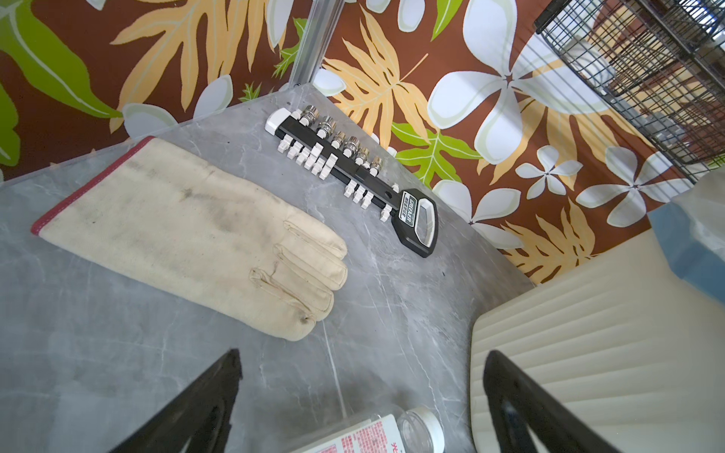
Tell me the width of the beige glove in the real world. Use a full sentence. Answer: The real width of the beige glove is roughly 12.9 centimeters.
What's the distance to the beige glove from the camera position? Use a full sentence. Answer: The beige glove lies at roughly 23.5 centimeters from the camera.
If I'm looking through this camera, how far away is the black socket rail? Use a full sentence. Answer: In this image, the depth of the black socket rail is roughly 40.6 centimeters.
